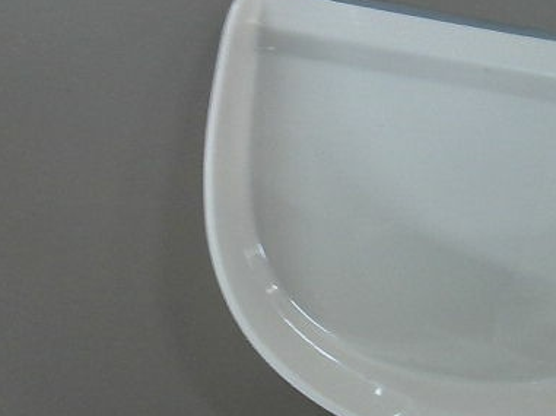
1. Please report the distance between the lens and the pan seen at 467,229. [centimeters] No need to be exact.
Roughly 28 centimeters.
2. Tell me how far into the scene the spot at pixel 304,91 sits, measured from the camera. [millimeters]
The spot at pixel 304,91 sits about 288 millimeters away.
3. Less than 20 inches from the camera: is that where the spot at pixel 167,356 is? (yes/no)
yes
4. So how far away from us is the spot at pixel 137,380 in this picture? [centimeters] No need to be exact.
Roughly 29 centimeters.
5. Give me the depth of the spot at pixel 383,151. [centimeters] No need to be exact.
Looks like 29 centimeters.
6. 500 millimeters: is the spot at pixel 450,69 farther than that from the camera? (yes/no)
no
